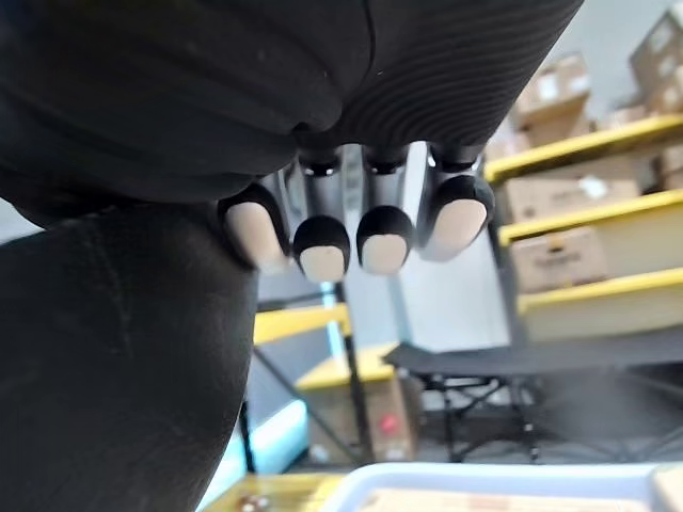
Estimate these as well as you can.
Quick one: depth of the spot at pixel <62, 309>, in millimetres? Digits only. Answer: 53
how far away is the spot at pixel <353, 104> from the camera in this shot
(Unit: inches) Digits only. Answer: 2.9
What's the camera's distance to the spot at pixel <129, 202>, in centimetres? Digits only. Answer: 6.4
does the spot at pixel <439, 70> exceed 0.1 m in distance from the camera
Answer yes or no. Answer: no
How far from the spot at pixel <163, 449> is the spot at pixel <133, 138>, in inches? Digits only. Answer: 2.3
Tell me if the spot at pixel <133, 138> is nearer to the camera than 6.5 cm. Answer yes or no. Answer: yes
